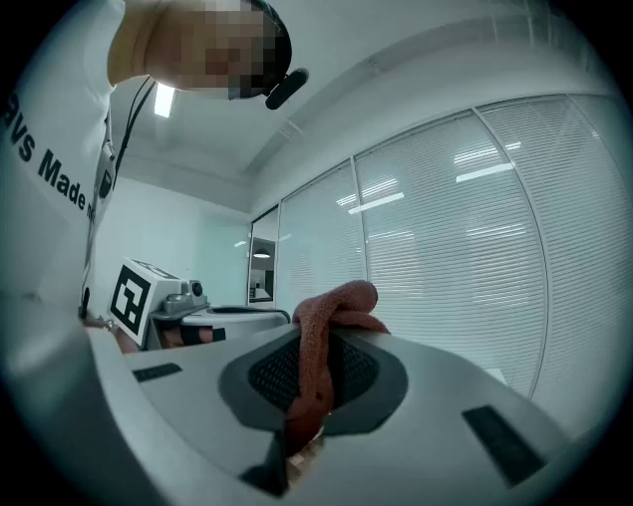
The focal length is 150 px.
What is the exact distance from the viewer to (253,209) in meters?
2.346

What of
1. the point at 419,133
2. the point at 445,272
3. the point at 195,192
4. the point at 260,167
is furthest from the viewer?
the point at 260,167

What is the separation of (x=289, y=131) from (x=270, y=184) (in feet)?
2.678

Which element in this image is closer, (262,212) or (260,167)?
(262,212)

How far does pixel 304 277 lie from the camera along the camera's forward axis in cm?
138.4

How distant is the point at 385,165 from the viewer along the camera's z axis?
98.4 cm

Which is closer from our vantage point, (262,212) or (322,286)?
(322,286)

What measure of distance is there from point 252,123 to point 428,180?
2.242 meters

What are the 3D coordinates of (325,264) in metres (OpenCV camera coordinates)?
(0.074, 0.096, 1.243)

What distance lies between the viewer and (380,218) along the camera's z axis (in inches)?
38.50

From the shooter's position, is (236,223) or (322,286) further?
(236,223)

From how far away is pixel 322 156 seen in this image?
1.406m

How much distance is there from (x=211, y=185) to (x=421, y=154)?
8.909 ft

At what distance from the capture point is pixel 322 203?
53.42 inches

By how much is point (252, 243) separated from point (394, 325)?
90.20 inches

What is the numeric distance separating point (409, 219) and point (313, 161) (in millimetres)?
1185

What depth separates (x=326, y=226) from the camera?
50.79 inches

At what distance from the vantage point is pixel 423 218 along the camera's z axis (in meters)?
0.786

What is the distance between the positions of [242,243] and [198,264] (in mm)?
742

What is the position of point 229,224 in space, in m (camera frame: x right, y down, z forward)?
(-1.377, -0.449, 2.180)

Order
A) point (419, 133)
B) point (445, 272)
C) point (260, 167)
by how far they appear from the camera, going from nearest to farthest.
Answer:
point (445, 272) → point (419, 133) → point (260, 167)

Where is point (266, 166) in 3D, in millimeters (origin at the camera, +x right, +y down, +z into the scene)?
(-856, -1475, 2300)

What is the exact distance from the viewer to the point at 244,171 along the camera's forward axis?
2.373m
